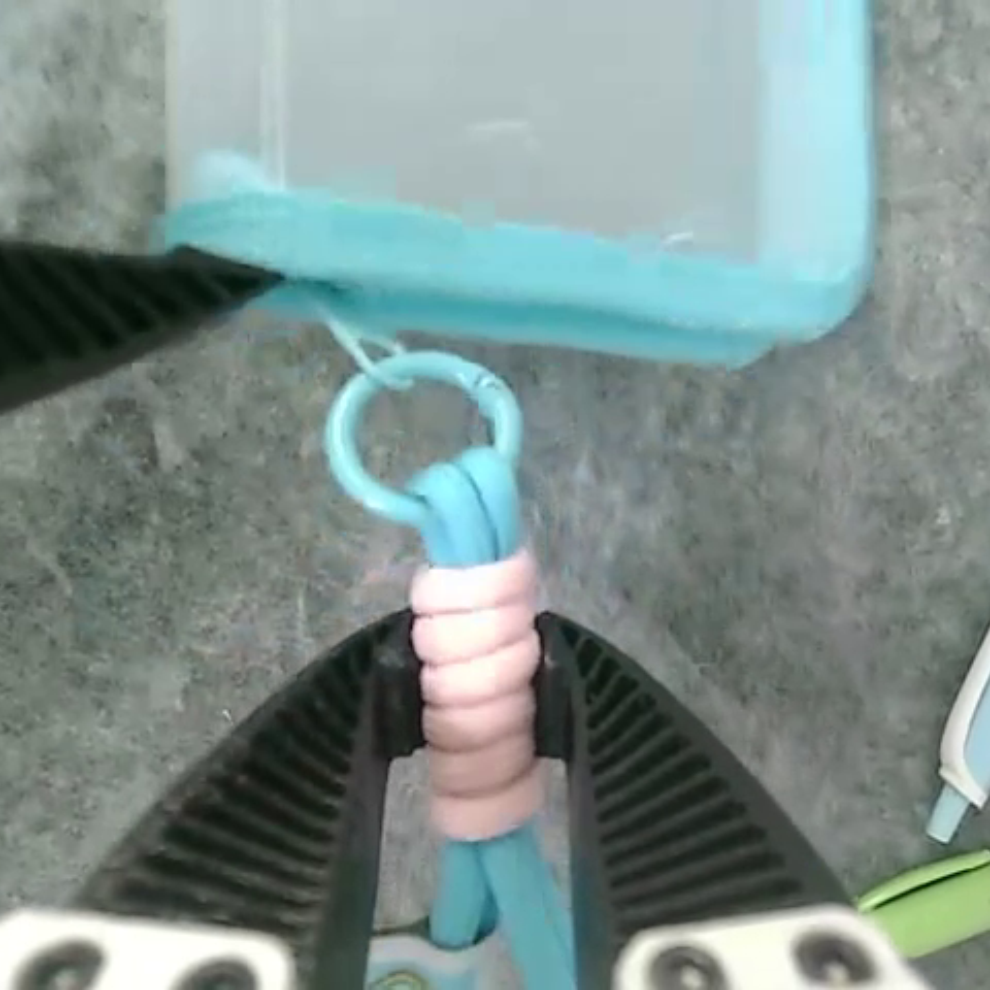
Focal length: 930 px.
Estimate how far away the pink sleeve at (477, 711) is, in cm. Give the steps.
Real span ≈ 3.5 cm
Opposite edges: (473, 567), (481, 837)
Span in pixels = √((481 − 473)² + (837 − 567)²) = 270 px
Depth = focal length × real span / span in pixels = 930 × 3.5 / 270 = 12.1 cm
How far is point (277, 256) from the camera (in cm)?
14.3
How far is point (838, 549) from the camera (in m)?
0.20
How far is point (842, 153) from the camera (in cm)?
19.9
